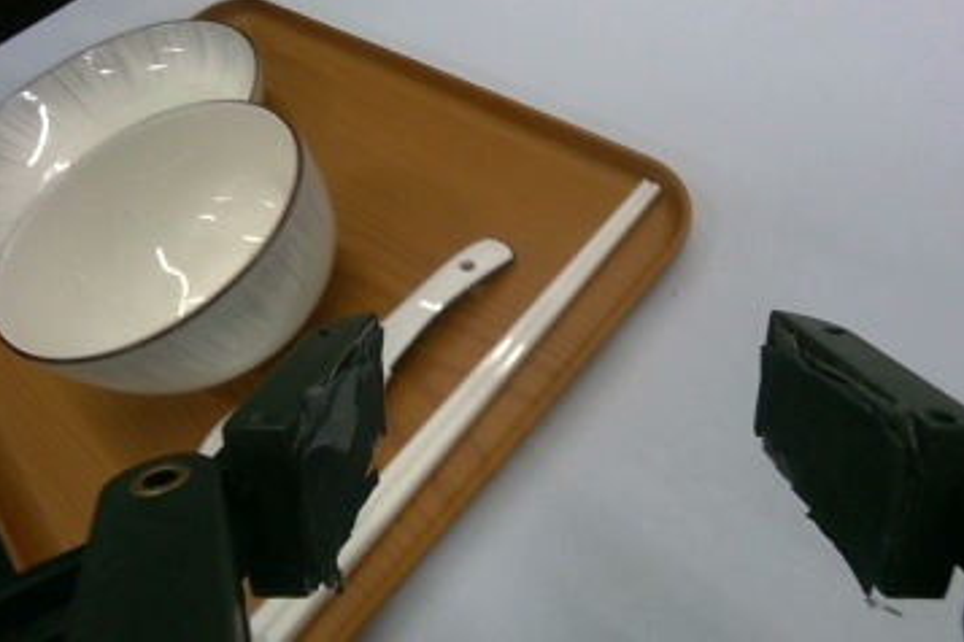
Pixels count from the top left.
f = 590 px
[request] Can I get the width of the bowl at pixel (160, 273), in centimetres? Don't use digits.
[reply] Eleven centimetres
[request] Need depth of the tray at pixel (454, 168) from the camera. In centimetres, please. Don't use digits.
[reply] Twenty-seven centimetres
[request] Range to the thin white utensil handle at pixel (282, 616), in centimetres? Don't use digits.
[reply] Eighteen centimetres
